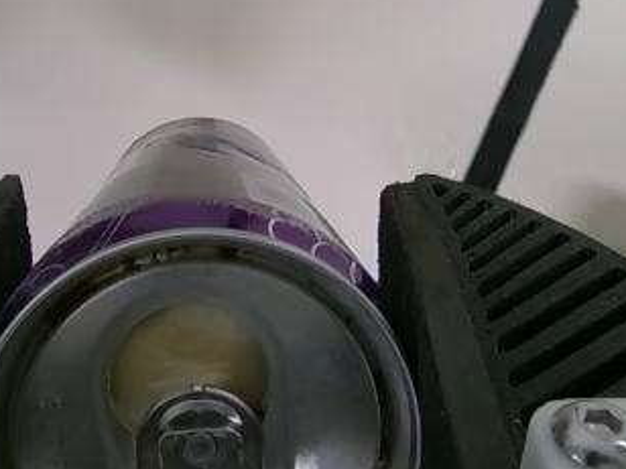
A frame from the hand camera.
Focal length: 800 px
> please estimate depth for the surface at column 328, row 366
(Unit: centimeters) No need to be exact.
Maybe 10 cm.
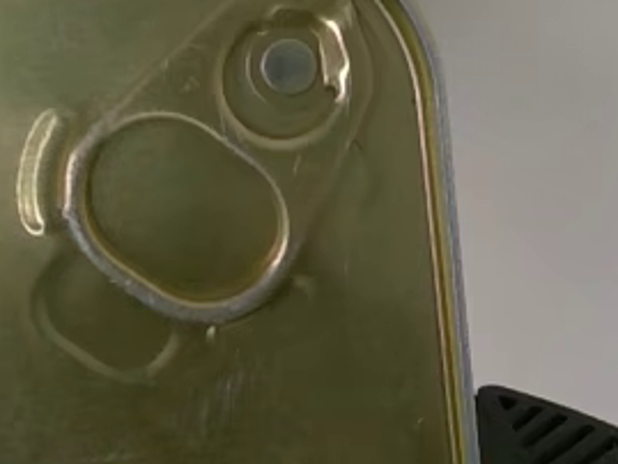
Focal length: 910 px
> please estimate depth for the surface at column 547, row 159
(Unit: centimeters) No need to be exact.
Maybe 25 cm.
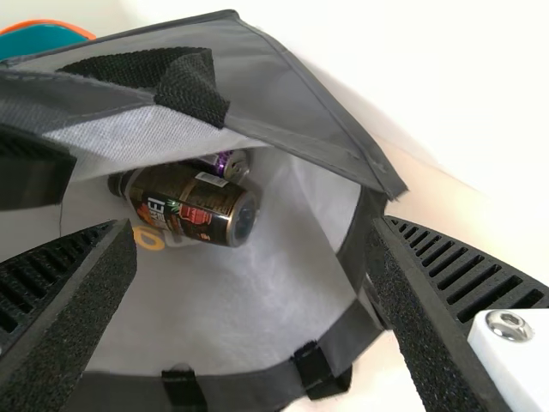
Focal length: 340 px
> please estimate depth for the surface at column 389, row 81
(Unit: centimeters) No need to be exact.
Maybe 37 cm.
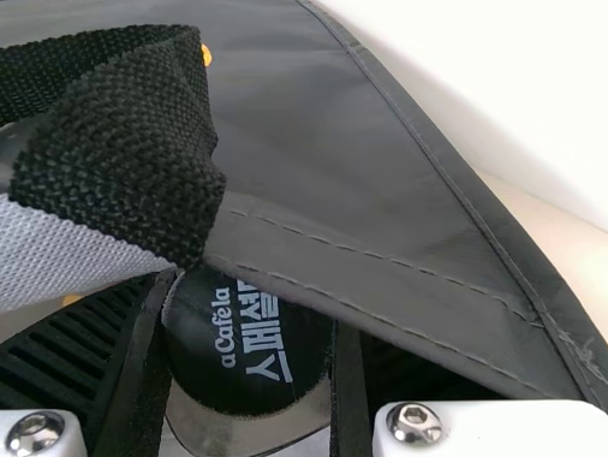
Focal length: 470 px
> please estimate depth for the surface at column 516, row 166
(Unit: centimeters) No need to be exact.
Maybe 35 cm.
